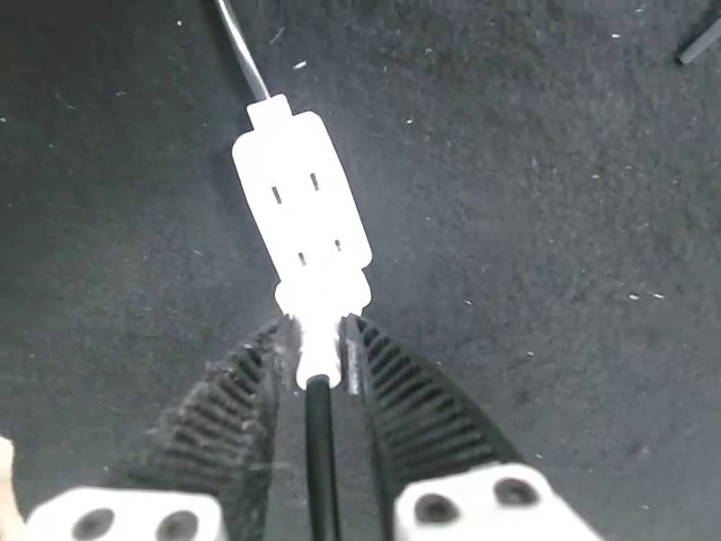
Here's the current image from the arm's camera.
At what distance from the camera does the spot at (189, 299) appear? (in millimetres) Roughly 184 millimetres
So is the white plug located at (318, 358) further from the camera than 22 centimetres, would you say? No
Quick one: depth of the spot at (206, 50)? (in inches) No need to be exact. Roughly 6 inches
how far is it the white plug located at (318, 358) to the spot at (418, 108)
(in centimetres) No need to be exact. Roughly 9 centimetres
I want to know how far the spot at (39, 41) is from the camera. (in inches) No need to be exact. Roughly 6 inches
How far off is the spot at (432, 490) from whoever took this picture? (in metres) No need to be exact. Roughly 0.08 metres
